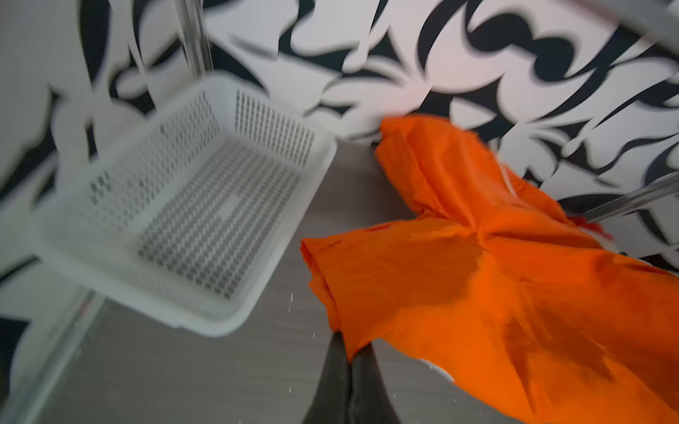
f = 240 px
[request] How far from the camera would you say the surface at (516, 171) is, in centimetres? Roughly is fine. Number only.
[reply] 70
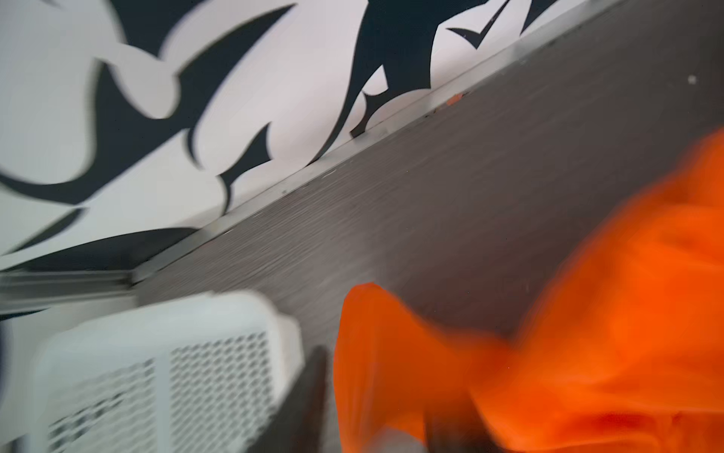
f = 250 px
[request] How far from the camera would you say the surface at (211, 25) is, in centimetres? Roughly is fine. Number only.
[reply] 18
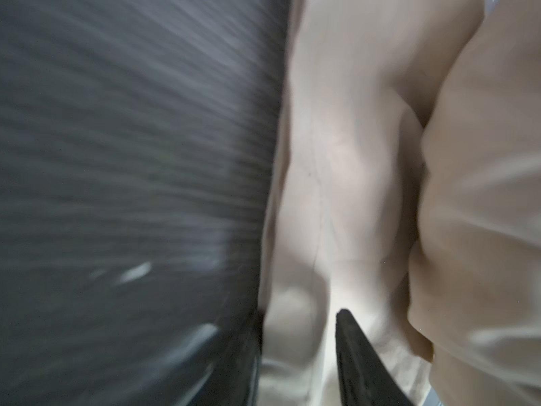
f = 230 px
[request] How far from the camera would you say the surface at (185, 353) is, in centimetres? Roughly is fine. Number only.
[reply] 9
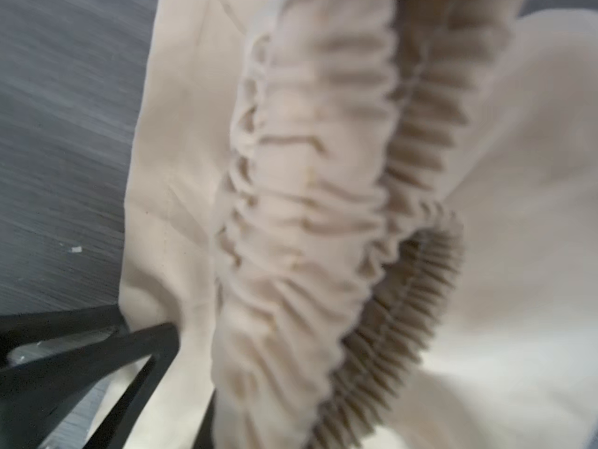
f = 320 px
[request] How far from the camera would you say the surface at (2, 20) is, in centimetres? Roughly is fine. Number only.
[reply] 14
